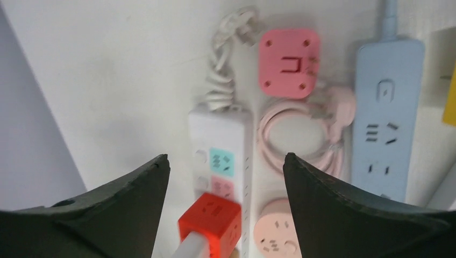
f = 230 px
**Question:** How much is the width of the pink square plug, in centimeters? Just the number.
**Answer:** 5.6

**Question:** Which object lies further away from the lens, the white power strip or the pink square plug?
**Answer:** white power strip

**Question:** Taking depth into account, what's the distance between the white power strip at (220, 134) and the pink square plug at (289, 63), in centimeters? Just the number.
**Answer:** 11.0

